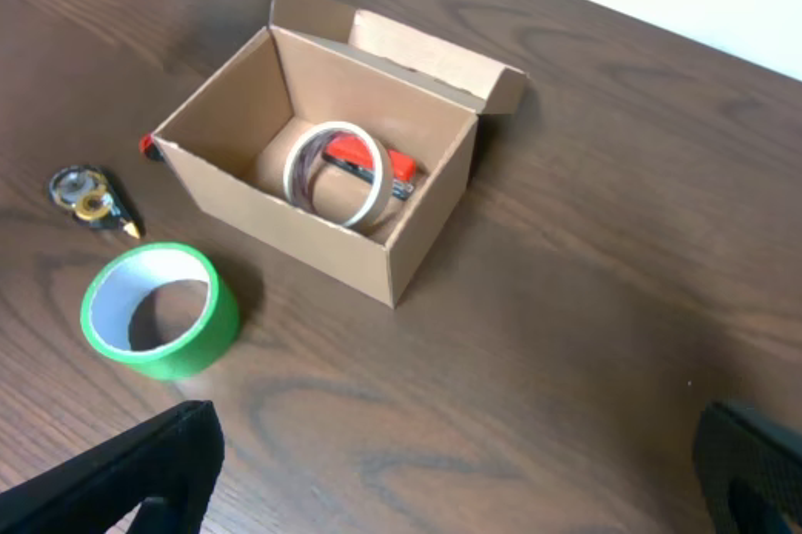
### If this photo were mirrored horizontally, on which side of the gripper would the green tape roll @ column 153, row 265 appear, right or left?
Right.

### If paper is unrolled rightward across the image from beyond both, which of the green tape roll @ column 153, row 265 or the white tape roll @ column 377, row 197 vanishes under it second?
The white tape roll.

